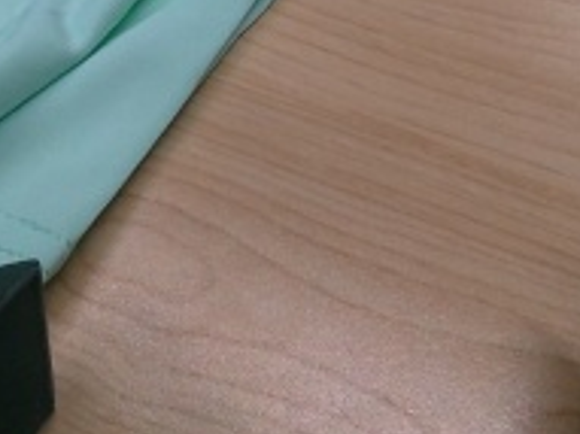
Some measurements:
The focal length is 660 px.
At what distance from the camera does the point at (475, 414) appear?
10 centimetres
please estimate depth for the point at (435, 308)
11 centimetres
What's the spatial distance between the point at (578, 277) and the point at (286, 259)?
5 centimetres
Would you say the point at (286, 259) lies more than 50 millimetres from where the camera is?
yes
